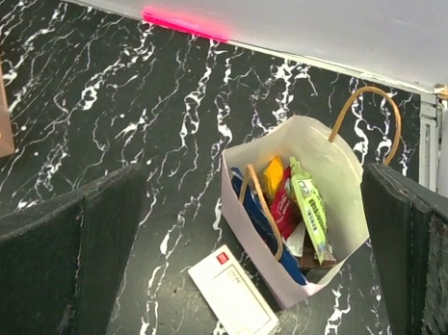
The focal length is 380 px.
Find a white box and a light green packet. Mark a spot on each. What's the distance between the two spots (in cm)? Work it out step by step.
White box: at (234, 299), depth ≈ 44.1 cm
Light green packet: at (307, 196), depth ≈ 37.9 cm
Offset in the image plane ≈ 15.5 cm
Depth offset = 44.1 - 37.9 = 6.2 cm
Straight-line distance = sqrt(offset in the image plane^2 + depth offset^2) = sqrt(15.5^2 + 6.2^2) = 16.7 cm
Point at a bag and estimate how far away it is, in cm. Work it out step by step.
Pixel: (323, 153)
Edge pixels: (289, 119), (355, 250)
Size in pixels = sqrt((355 - 289)^2 + (250 - 119)^2) = 147 px
Real size ≈ 14.6 cm
Distance from the camera = focal length * real size / size in pixels = 380 * 14.6 / 147 = 37.7 cm
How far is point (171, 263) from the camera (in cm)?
48.4
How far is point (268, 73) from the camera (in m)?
0.660
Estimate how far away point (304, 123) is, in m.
0.385
